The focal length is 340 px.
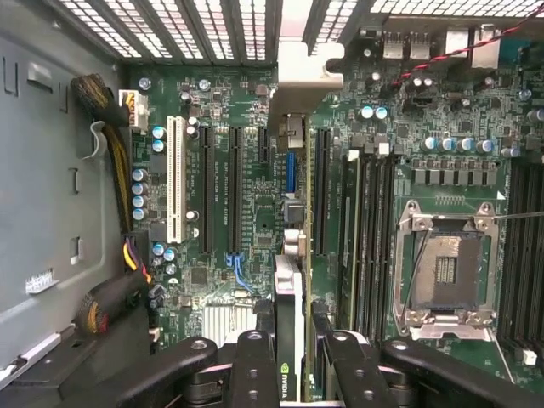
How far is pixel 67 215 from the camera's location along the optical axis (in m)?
0.176

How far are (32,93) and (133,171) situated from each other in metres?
0.088

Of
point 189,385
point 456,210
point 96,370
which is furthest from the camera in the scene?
point 456,210

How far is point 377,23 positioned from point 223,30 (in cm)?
9.8

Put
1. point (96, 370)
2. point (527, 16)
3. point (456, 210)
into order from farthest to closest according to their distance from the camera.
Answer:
point (456, 210) > point (527, 16) > point (96, 370)

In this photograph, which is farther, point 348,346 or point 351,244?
point 351,244

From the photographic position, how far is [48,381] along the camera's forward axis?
13.5cm

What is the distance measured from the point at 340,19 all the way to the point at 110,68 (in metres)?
0.150

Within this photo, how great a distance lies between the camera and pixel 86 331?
0.580 feet

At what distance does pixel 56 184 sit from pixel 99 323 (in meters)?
0.076

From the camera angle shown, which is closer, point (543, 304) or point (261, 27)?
point (261, 27)

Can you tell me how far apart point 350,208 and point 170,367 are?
178 mm

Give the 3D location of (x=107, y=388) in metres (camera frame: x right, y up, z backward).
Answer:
(-0.039, -0.043, -0.078)

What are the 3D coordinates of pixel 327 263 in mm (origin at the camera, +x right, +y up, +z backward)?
(41, -40, -246)

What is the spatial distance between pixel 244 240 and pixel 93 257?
98mm

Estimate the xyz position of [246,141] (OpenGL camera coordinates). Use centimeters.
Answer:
(-1.8, 4.7, -23.8)

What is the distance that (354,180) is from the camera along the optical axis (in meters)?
0.222

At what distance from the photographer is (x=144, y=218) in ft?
0.785

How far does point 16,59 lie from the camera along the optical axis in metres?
0.137

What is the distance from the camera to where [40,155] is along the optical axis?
0.154m

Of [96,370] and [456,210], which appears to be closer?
[96,370]

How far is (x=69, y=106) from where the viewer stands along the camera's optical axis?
0.572 ft

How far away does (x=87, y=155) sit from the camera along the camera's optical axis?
0.635 feet
